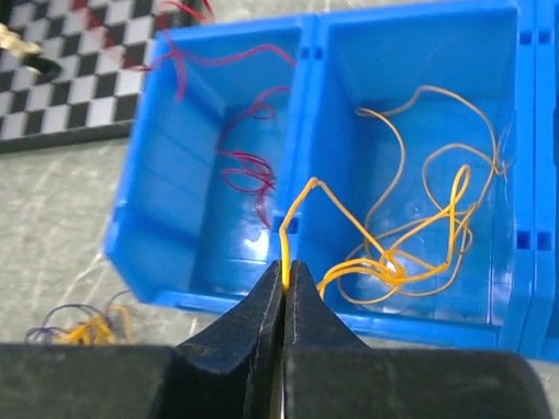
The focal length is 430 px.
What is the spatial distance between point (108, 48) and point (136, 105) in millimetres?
106

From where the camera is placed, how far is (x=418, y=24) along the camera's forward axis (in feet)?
1.022

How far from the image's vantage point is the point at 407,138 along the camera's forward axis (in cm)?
39.2

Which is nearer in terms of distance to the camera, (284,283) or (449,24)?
(284,283)

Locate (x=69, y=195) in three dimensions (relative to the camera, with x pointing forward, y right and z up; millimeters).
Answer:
(535, -253, 16)

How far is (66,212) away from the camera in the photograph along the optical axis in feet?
1.737

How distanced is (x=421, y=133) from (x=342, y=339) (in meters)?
0.343

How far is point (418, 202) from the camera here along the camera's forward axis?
0.373 metres

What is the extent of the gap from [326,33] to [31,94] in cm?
44.0

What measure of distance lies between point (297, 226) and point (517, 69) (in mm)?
175

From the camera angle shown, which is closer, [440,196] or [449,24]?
[449,24]

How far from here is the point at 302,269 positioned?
0.134 meters

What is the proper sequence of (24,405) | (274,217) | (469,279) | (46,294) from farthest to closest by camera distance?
(46,294), (469,279), (274,217), (24,405)

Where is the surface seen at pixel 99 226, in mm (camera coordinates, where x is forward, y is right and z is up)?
(504, -205, -20)

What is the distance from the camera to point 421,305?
1.145 feet

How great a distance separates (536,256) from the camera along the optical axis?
0.763ft

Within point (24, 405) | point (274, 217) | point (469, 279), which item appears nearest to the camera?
point (24, 405)

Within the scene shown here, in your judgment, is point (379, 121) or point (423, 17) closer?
point (423, 17)

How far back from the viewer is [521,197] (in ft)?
0.802

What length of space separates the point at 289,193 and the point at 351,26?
5.49 inches

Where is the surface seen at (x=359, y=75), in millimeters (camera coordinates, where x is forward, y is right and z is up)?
(375, 70, 117)

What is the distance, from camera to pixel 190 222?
0.434 metres

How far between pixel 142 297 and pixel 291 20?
26.3cm
